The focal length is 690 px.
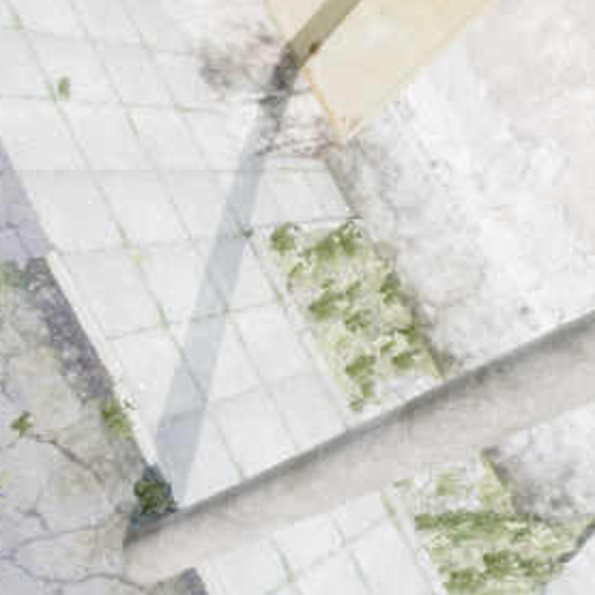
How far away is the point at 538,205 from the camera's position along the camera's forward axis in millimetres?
9889

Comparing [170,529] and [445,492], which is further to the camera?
[445,492]

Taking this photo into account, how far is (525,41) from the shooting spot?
9.83 m

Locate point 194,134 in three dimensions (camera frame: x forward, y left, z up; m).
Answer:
(9.63, 1.45, 2.13)

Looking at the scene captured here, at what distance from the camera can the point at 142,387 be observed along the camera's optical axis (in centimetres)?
675

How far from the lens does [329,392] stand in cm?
876

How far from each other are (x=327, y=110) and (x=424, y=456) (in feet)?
27.9

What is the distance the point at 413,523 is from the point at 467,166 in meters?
4.91

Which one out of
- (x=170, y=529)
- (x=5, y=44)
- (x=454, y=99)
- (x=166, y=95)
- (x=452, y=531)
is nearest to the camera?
(x=170, y=529)

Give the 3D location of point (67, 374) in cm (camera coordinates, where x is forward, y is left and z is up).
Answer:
(620, 217, -73)

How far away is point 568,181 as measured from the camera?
9.67m

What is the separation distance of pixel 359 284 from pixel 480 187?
2.03 m

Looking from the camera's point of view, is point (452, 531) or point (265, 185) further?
point (265, 185)

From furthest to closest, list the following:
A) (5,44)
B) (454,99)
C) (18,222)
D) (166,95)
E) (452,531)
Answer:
(454,99) > (166,95) > (452,531) > (5,44) > (18,222)

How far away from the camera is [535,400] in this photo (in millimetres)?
3484

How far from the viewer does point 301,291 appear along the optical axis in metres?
9.50

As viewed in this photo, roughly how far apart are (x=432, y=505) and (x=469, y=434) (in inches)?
229

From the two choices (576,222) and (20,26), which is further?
(576,222)

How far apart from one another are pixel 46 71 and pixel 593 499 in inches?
350

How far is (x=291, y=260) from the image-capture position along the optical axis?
9.32 metres

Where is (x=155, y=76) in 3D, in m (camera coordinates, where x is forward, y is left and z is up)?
(9.70, 1.98, 2.92)

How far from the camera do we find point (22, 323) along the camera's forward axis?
615 cm

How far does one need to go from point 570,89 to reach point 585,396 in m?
7.06
